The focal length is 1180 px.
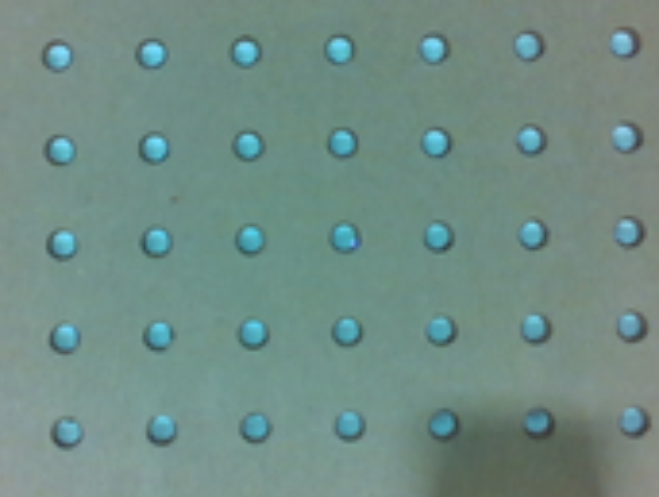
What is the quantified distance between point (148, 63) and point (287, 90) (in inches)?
1.48

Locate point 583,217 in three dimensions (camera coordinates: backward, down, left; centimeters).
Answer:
(-31.4, -0.8, -6.7)

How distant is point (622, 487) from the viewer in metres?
0.314

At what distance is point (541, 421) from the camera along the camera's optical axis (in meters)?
0.316

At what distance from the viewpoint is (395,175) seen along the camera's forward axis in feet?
1.023

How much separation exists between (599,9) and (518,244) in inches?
2.57

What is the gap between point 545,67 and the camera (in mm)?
314

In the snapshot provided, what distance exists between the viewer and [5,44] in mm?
307

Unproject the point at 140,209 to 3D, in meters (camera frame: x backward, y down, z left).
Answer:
(-0.309, -0.010, 0.050)

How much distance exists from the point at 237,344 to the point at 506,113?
9.4cm

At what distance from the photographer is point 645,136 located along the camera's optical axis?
315 millimetres

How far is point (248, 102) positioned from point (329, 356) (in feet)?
0.231

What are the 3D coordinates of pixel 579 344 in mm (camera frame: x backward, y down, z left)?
(-314, 25, -66)

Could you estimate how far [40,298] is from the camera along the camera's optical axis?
1.010ft

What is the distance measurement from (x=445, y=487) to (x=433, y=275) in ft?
0.183

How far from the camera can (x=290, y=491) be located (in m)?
0.311

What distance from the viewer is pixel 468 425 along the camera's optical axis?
31.3 centimetres

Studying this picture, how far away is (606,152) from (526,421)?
2.92 inches
